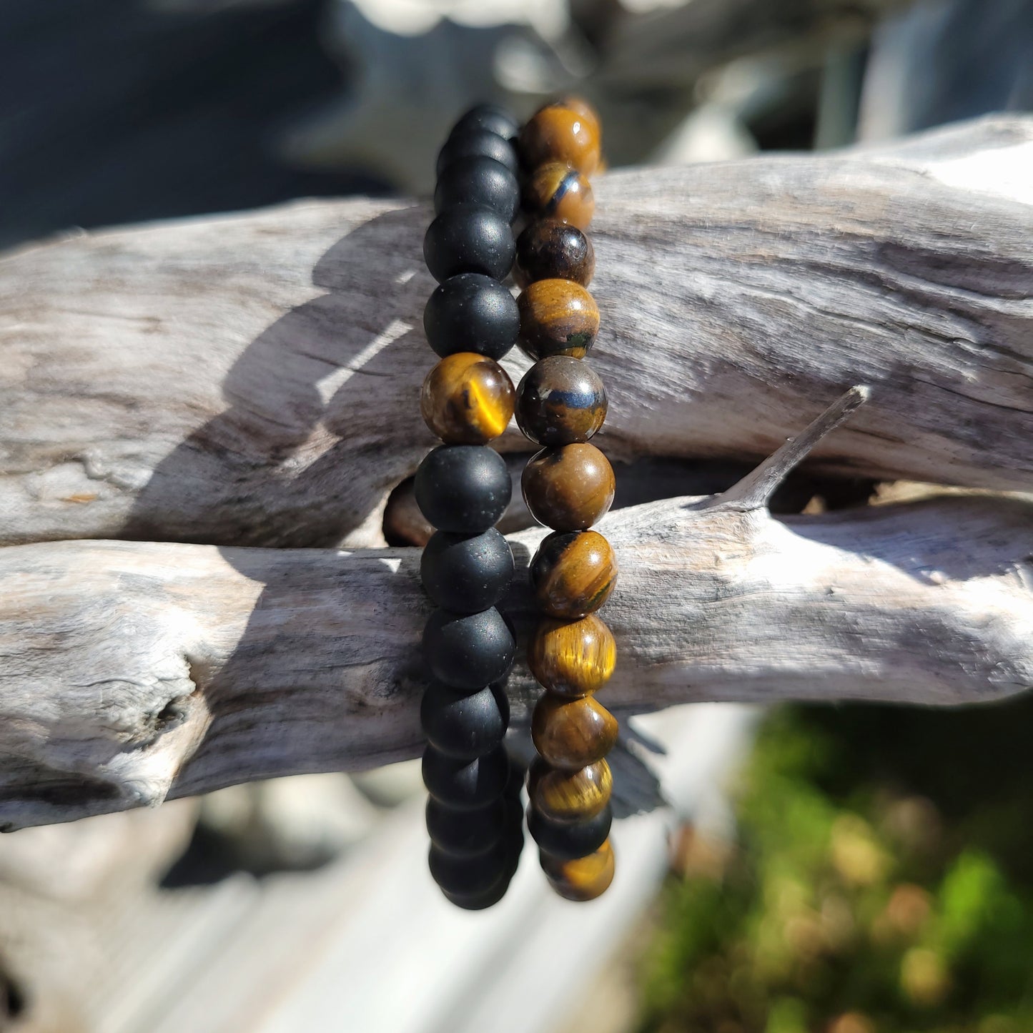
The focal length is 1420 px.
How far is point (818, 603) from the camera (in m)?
0.130
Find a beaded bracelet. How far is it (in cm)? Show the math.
Location: (483, 497)
Edges: (502, 113), (502, 893)
Apparent size = 893 - 113 = 780 px
Real size ≈ 6.8 cm
Distance = focal length × real size / apparent size = 1420 × 6.8 / 780 = 12.4 cm
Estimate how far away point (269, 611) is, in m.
0.128
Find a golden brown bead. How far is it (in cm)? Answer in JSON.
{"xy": [467, 399], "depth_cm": 12.0}
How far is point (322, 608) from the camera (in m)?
0.129
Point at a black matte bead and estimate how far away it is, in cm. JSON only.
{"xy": [471, 316], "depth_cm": 12.2}
